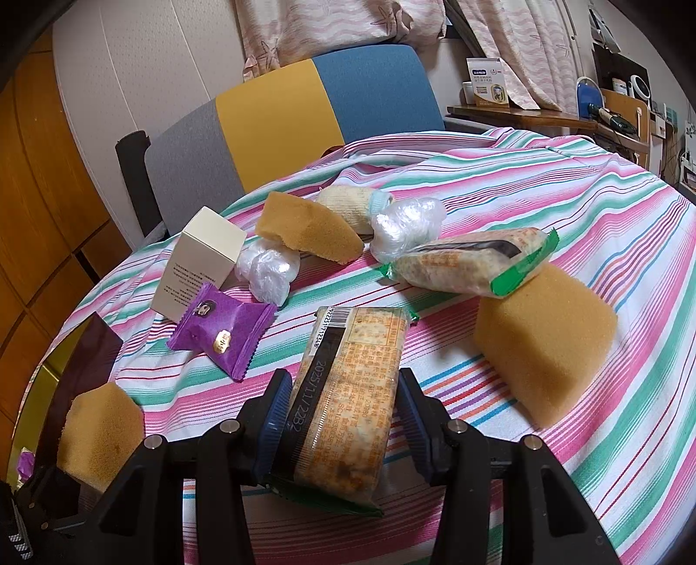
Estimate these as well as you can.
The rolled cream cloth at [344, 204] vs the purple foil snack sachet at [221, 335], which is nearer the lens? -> Should be the purple foil snack sachet.
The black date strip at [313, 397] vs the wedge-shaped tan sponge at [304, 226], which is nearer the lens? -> Should be the black date strip.
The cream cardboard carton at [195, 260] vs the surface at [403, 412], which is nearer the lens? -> Should be the surface at [403, 412].
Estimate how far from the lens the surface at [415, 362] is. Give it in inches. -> It's about 5.1 inches away.
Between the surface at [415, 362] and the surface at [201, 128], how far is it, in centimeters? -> They're about 101.1 centimeters apart.
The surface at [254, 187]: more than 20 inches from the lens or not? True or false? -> true
